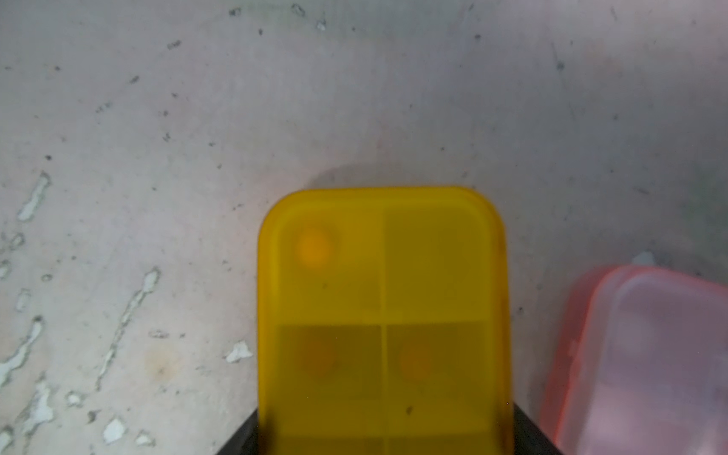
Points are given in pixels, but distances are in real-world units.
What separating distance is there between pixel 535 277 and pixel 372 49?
9.4cm

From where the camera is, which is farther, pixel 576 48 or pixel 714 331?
pixel 576 48

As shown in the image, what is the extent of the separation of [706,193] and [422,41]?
116 millimetres

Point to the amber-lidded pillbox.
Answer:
[383, 320]

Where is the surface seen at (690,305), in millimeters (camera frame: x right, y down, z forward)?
(101, 22, 82)

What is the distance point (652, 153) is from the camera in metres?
0.100

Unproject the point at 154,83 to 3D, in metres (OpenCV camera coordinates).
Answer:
(-0.070, -0.045, 0.104)

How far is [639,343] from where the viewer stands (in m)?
0.081

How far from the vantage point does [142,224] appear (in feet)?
0.332

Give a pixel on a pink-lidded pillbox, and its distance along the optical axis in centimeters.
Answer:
[674,371], 8.0 centimeters

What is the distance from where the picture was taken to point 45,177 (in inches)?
4.03

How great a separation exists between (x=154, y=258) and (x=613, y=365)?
15.1 cm

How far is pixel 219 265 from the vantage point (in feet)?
0.329

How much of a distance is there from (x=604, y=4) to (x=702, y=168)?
0.066m

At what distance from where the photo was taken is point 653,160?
0.100 m

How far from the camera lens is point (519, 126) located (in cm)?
10.2

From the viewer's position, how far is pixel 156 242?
0.331 ft
